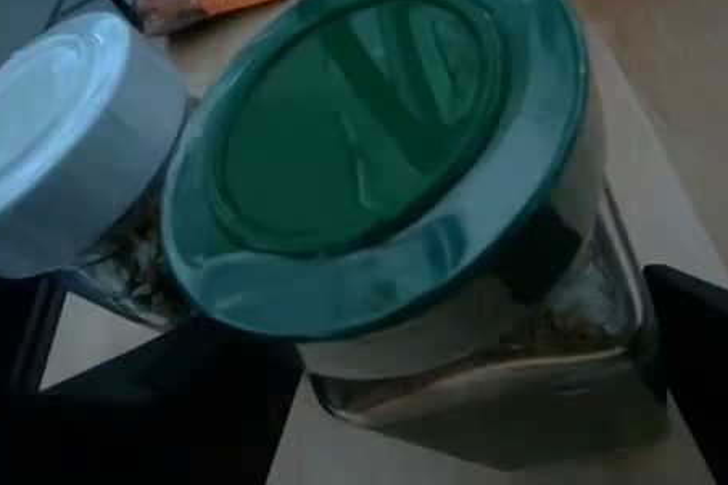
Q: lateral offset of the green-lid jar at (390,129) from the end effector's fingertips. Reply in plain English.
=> I'd say 0.6 inches left.
